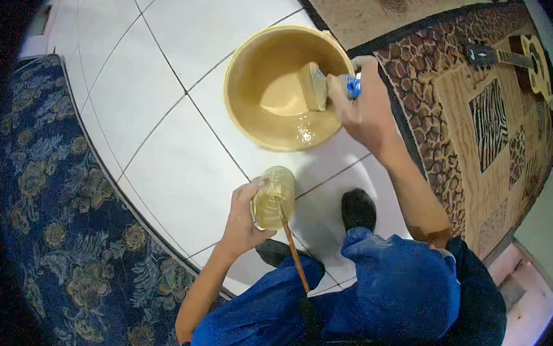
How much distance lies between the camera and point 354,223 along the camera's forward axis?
1.578 ft

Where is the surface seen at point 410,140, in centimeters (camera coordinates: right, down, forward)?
(36.2, -8.8, 43.1)

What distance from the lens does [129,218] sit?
559mm

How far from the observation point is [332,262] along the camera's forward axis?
1.960ft

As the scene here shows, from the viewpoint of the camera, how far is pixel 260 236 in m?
0.360

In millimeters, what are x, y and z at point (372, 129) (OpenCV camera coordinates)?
(120, -55, 218)

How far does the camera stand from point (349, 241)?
444mm

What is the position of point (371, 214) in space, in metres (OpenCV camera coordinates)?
(0.254, 0.114, 0.473)

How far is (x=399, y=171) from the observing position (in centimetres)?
23.0

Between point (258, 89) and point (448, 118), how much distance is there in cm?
56.7

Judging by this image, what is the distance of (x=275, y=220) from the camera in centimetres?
42.9

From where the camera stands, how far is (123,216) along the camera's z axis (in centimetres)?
53.8

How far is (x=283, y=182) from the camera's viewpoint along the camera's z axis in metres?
0.393
